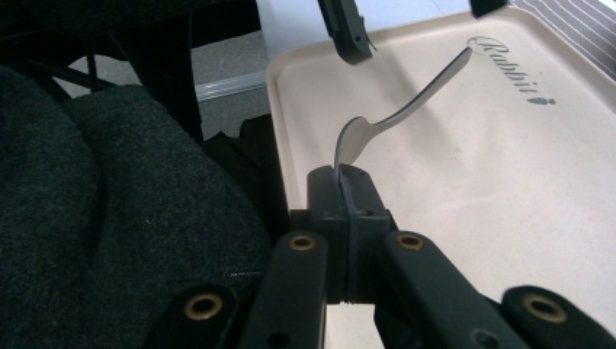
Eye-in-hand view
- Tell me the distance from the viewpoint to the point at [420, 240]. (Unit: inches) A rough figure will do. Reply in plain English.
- The depth is 3 inches.
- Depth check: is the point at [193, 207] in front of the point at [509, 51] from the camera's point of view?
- yep
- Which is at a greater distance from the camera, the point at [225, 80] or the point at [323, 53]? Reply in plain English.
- Looks like the point at [225, 80].
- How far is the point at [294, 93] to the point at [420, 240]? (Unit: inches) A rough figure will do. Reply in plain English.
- Roughly 10 inches in a straight line.
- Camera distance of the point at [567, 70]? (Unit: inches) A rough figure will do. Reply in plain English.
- I'd estimate 11 inches.
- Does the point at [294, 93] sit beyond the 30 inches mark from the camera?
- nope
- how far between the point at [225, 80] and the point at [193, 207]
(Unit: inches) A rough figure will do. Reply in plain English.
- Looks like 49 inches.
